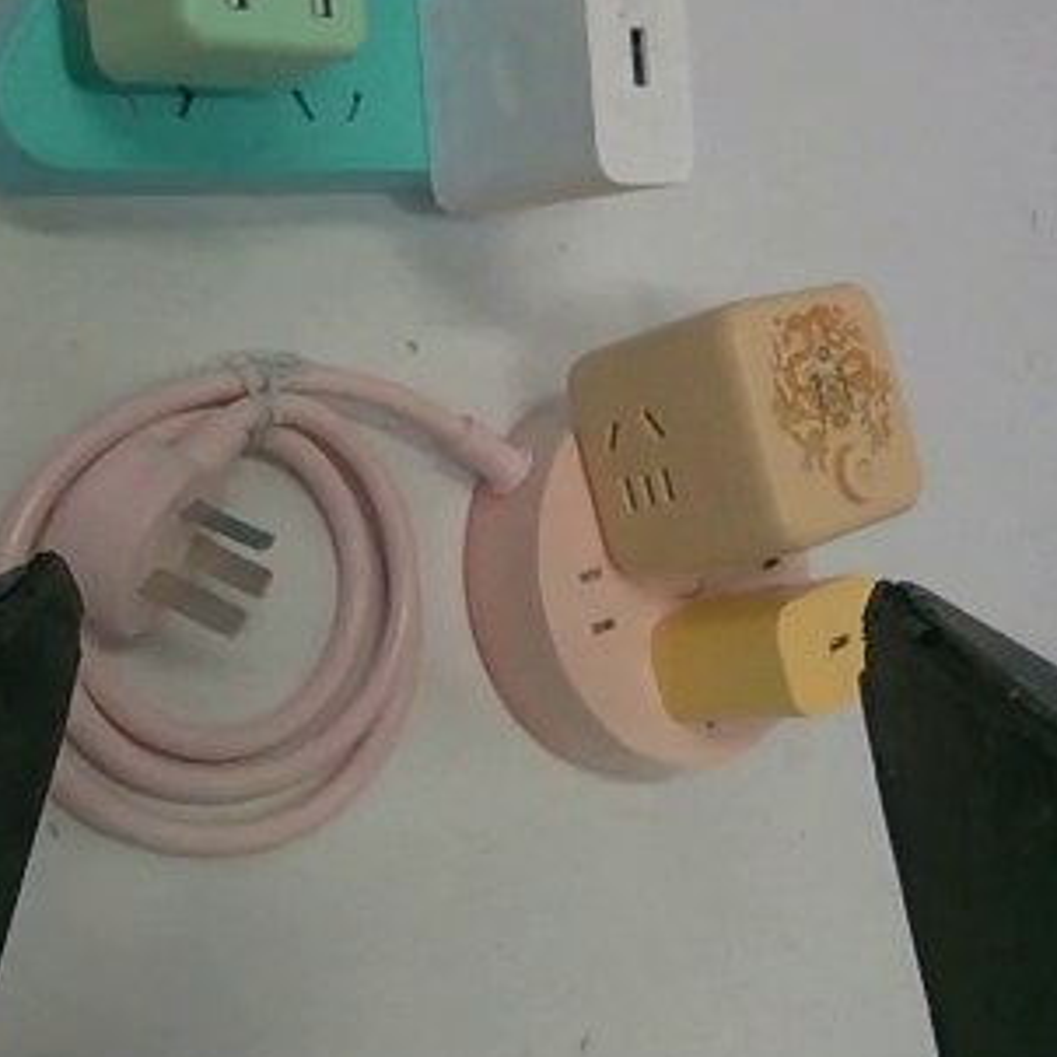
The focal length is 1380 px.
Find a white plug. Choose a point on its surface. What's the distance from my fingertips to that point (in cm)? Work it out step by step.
Where the fingertips would meet: at (465, 606), depth: about 14.9 cm
White plug: at (561, 40), depth: about 28.6 cm
Ahead = object depth - fingertip depth = 28.6 - 14.9 = 13.7 cm
Right of the fingertips: about 1.5 cm
Down from the fingertips: about -10.2 cm
Distance = sqrt(ahead^2 + right^2 + down^2) = sqrt(13.7^2 + 1.5^2 + (-10.2)^2) = 17.1 cm
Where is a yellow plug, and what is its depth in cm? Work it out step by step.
Position in the image: (778, 652)
Edge pixels: (758, 593), (776, 714)
Size in pixels = sqrt((776 - 758)^2 + (714 - 593)^2) = 122 px
True size: about 2.8 cm
Depth = focal length * true size / size in pixels = 1380 * 2.8 / 122 = 31.7 cm
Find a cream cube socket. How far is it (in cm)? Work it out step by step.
Position in the image: (747, 435)
Edge pixels: (586, 475), (901, 392)
Size in pixels = sqrt((901 - 586)^2 + (475 - 392)^2) = 326 px
True size: about 7.7 cm
Depth = focal length * true size / size in pixels = 1380 * 7.7 / 326 = 32.6 cm
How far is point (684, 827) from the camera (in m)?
0.377
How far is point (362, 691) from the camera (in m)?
0.310
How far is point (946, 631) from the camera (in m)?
0.125
